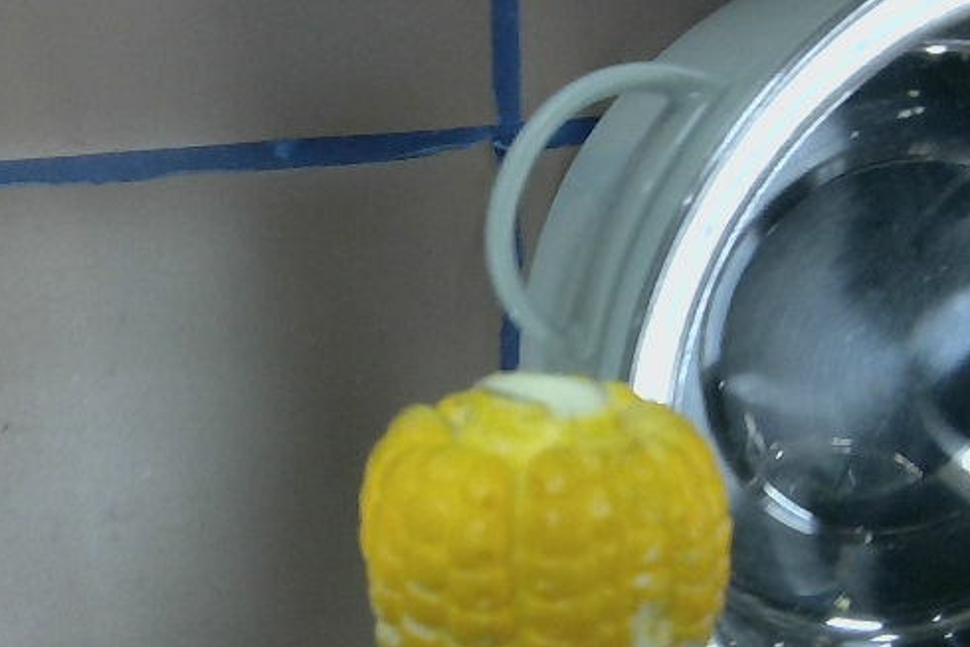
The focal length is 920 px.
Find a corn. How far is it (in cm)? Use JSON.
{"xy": [545, 513], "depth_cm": 11.0}
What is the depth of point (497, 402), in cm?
12.5
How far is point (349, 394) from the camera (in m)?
0.33
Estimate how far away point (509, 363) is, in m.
0.33
